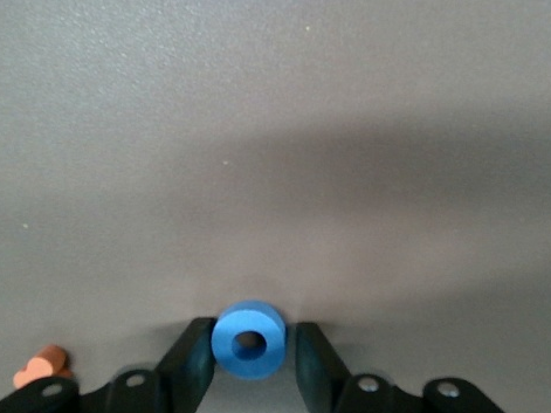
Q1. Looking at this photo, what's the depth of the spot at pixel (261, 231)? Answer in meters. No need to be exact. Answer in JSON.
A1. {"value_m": 0.15}

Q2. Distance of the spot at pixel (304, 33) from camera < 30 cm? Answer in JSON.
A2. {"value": true}

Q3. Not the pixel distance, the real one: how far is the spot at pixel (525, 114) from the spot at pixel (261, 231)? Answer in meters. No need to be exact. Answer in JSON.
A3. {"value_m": 0.09}

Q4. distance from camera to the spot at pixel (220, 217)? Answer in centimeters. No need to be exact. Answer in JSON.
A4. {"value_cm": 15}

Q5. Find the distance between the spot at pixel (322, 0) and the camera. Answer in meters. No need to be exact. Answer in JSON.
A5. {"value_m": 0.13}

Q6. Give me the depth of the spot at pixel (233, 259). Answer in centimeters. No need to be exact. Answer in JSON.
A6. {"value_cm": 15}

